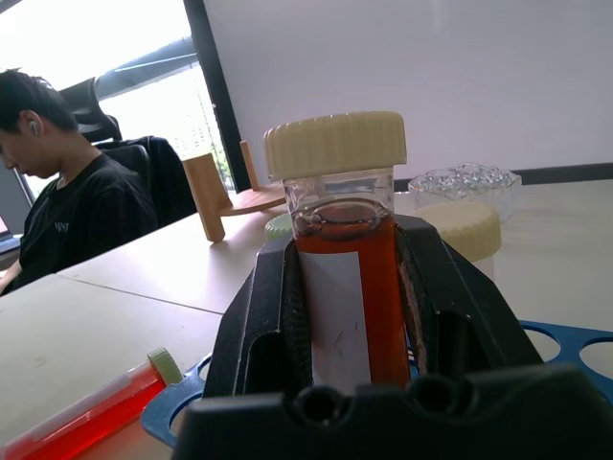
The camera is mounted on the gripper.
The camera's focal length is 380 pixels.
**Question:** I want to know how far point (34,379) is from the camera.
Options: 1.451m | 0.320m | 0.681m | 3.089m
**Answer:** 0.320m

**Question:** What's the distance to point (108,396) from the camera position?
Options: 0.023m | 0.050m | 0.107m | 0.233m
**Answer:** 0.233m

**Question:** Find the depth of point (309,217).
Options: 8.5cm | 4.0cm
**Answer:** 8.5cm

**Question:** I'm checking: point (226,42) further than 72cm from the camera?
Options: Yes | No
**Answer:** Yes

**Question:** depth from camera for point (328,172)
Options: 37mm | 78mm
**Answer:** 78mm

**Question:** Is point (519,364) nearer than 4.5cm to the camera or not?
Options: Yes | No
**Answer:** No

